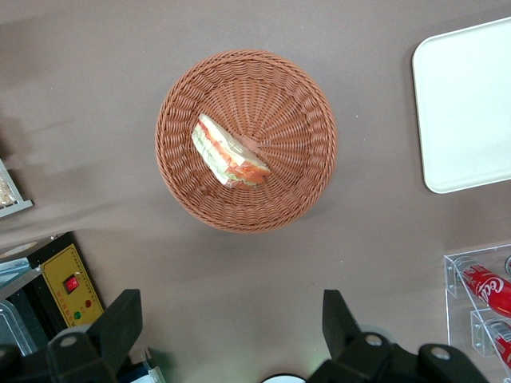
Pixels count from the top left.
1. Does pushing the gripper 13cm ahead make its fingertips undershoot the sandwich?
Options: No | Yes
Yes
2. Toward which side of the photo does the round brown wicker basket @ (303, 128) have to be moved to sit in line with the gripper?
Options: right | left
left
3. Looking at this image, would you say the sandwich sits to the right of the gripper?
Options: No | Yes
No
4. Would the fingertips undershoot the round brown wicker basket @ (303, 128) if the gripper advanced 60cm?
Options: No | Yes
No
